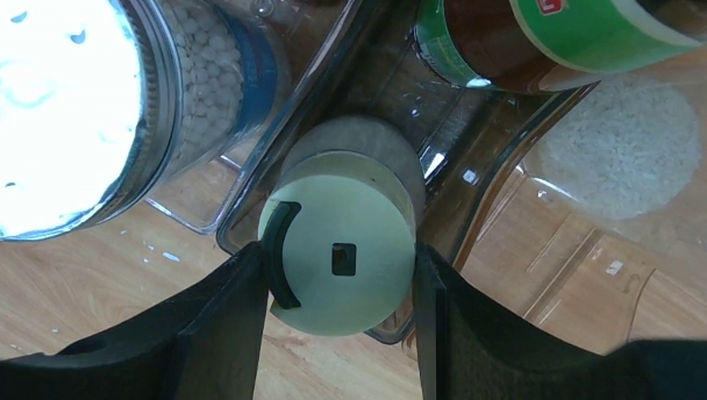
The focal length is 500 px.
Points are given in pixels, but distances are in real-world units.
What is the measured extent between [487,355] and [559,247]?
0.660 ft

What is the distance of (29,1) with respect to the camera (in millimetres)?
80

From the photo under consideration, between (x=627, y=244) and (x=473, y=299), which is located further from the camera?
(x=627, y=244)

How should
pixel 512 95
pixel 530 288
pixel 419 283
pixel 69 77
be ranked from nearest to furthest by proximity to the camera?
pixel 69 77, pixel 419 283, pixel 512 95, pixel 530 288

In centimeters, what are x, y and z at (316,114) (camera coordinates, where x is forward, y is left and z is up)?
(22.6, 1.6, 3.9)

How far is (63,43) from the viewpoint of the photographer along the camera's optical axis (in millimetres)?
82

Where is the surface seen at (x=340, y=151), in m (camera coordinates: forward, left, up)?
(0.154, 0.004, 0.015)

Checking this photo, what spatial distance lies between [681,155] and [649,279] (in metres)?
0.085

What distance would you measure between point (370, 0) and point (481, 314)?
127 millimetres

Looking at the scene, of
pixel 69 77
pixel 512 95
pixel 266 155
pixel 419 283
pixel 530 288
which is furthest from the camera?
pixel 530 288

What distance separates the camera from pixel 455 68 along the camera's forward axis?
165 mm

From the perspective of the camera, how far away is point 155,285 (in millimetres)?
260

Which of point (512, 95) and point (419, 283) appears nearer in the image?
point (419, 283)

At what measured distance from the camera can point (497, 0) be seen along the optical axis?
0.349 feet

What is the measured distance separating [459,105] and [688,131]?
9.3 centimetres

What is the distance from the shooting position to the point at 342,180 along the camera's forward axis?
0.130 metres

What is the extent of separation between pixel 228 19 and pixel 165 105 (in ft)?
0.216

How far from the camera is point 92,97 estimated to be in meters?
0.084

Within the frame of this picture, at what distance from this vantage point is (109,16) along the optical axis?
0.267ft

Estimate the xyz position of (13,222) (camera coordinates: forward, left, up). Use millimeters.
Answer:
(90, 61, -4)

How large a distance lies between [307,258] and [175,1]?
70mm

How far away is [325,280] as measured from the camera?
0.137 metres

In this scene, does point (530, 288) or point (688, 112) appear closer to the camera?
point (688, 112)
